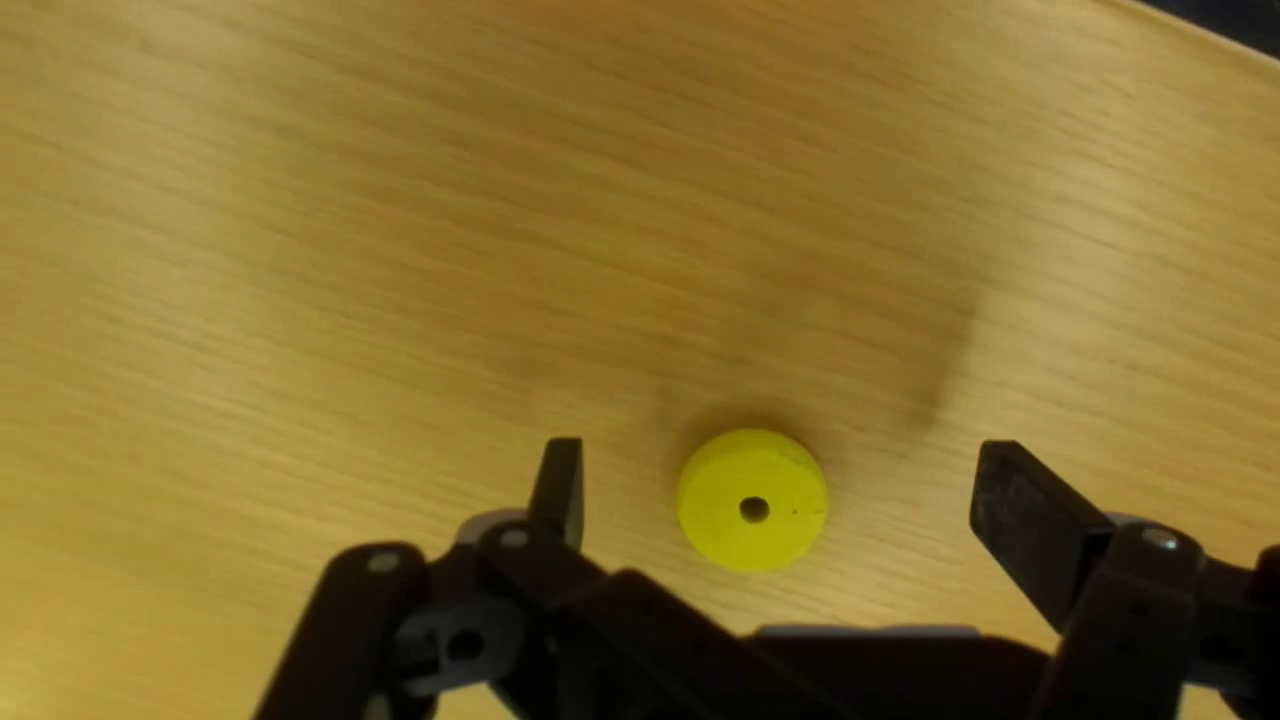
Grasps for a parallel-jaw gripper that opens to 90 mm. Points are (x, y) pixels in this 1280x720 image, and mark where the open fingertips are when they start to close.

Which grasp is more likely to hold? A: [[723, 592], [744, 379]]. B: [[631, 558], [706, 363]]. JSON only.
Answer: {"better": "A", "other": "slips"}

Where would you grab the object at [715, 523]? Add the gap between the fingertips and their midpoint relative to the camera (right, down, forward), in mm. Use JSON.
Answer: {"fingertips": [[637, 504], [867, 482]], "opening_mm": 58, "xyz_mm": [27, 33, 186]}

